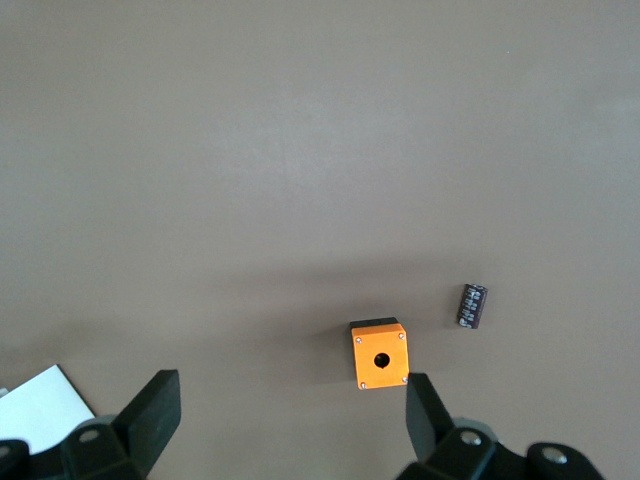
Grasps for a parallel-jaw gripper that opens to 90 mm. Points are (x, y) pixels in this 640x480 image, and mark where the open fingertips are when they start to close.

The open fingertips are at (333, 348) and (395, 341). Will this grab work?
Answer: No

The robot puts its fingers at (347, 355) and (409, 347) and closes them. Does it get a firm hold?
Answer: Yes

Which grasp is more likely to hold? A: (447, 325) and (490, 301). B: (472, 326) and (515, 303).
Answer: A

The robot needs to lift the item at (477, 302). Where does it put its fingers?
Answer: [[460, 328], [478, 280]]

